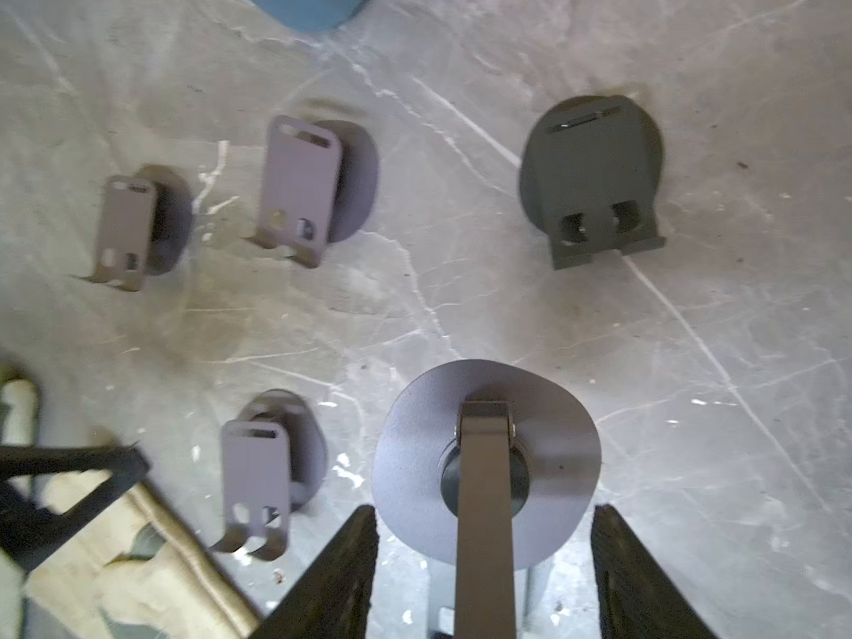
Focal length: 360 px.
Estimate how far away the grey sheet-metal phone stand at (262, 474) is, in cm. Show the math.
Actual size ≈ 7.5 cm
Edges: (223, 471), (323, 479)
Apparent size = √((323 - 223)² + (479 - 471)²) = 100 px
Distance from the camera = focal length · actual size / apparent size = 360 · 7.5 / 100 = 27.0 cm
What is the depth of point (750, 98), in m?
0.202
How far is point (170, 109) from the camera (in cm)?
30.7
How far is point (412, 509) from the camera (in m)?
0.144
